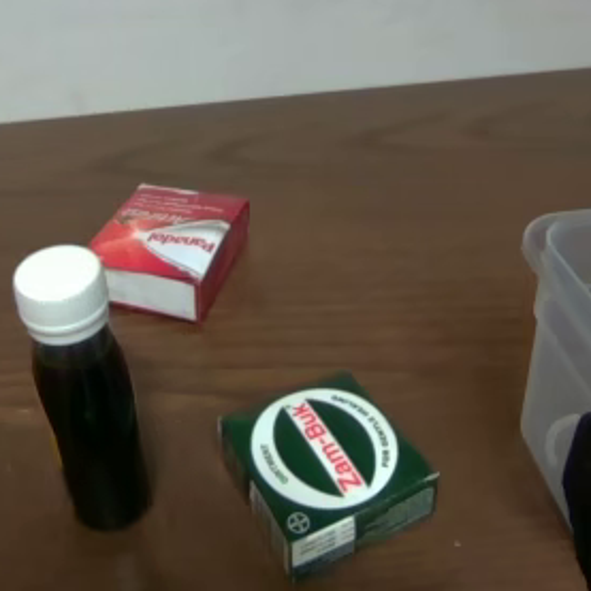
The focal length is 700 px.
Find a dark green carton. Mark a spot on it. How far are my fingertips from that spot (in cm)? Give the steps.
Where the fingertips would meet: at (215, 453), depth ≈ 9.5 cm
Dark green carton: at (336, 481), depth ≈ 25.0 cm
Ahead = object depth - fingertip depth = 25.0 - 9.5 = 15.5 cm
Right of the fingertips ≈ 4.2 cm
Down from the fingertips ≈ 6.5 cm
Total distance = √(ahead² + right² + down²) = √(15.5² + 4.2² + 6.5²) = 17.3 cm
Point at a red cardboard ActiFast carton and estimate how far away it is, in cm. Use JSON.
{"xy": [176, 235], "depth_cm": 37.8}
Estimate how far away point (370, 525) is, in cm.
24.6
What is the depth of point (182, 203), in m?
0.407
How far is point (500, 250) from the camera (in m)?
0.406
